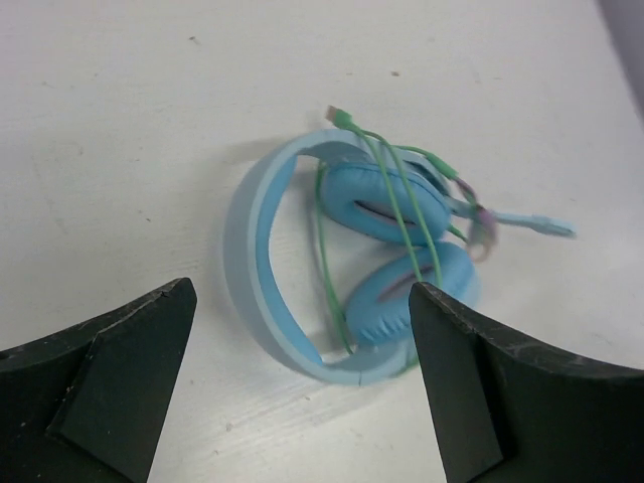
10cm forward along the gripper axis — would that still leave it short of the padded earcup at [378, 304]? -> No.
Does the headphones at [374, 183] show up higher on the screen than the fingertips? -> Yes.
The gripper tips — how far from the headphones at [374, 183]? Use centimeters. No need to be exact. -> Roughly 17cm.
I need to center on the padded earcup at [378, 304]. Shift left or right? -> Right.
